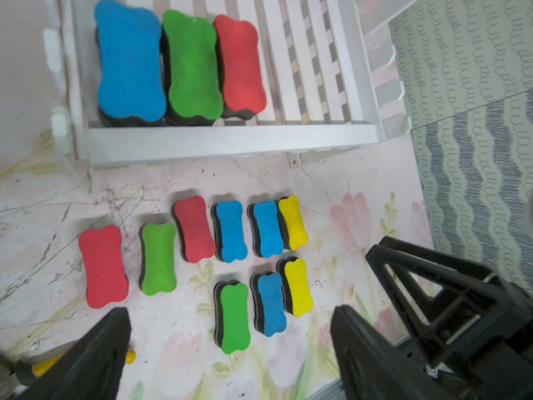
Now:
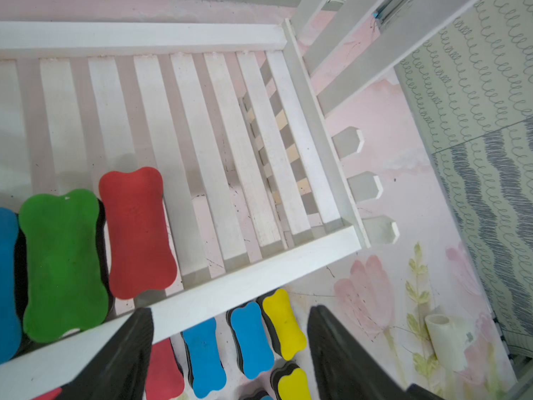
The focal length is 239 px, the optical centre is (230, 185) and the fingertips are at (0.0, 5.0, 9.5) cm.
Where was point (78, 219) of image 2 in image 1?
[202, 38]
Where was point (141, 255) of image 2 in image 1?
[244, 82]
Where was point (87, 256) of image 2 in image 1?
[208, 67]
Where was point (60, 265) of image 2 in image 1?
[191, 67]
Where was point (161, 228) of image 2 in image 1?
[257, 68]
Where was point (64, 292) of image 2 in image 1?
[195, 86]
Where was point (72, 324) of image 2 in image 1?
[200, 111]
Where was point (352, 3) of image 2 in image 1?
out of view
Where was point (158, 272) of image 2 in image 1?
[255, 98]
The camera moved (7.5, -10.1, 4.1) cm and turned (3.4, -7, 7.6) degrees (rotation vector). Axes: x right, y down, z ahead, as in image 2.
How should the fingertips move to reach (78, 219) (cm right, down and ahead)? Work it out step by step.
Match in image 1: (202, 38)
Lens distortion: small, but non-square pixels can throw off triangulation
Depth: about 13.3 cm
Right of the camera = (x - centre x) * depth / focal length = (78 - 230) * 13.3 / 239 = -8.5 cm
Down from the camera = (y - centre y) * depth / focal length = (219 - 185) * 13.3 / 239 = 1.9 cm
From the fingertips = (right, down, depth) - fingertips = (-8.5, 1.9, 13.3) - (0.0, 5.0, 9.5) = (-8.5, -3.1, 3.8) cm
If I closed now, would that point be between the fingertips? no
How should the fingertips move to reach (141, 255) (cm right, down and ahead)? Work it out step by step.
Match in image 1: (244, 82)
Lens distortion: small, but non-square pixels can throw off triangulation
Depth: about 13.8 cm
Right of the camera: about -5.2 cm
Down from the camera: about 3.8 cm
From the fingertips = (right, down, depth) - fingertips = (-5.2, 3.8, 13.8) - (0.0, 5.0, 9.5) = (-5.2, -1.2, 4.3) cm
If I closed now, would that point be between the fingertips? no
